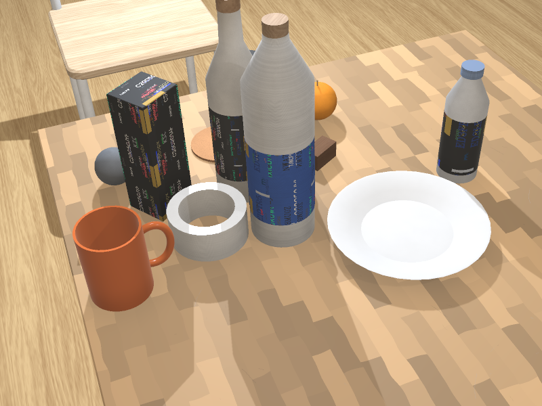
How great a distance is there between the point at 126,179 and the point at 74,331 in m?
0.935

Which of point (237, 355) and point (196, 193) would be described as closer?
point (237, 355)

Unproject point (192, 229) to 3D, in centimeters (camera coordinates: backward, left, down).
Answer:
(-95.0, 10.1, 3.4)

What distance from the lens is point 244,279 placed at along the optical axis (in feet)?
3.102

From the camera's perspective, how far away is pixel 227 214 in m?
1.030

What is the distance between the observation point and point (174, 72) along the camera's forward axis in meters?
2.778

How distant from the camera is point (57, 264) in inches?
79.71

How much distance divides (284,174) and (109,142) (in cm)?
39.9

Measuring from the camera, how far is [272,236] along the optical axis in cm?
97.7

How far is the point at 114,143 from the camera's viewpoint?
3.883 feet

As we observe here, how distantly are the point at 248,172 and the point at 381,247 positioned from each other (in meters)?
0.203

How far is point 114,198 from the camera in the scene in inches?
42.46

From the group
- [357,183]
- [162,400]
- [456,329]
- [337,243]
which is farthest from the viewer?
[357,183]

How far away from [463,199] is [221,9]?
1.375 feet

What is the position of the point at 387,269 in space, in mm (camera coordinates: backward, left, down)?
(-928, -147, 84)

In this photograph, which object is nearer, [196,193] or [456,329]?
[456,329]

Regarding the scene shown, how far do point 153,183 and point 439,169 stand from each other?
16.36 inches

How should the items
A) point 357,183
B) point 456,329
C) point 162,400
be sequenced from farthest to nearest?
point 357,183
point 456,329
point 162,400

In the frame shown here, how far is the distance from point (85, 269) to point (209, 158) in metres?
0.321

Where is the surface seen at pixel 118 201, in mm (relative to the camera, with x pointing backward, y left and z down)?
(-1072, 221, -1)

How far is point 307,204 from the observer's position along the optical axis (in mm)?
959

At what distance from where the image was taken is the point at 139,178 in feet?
3.304

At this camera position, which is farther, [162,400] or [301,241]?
[301,241]
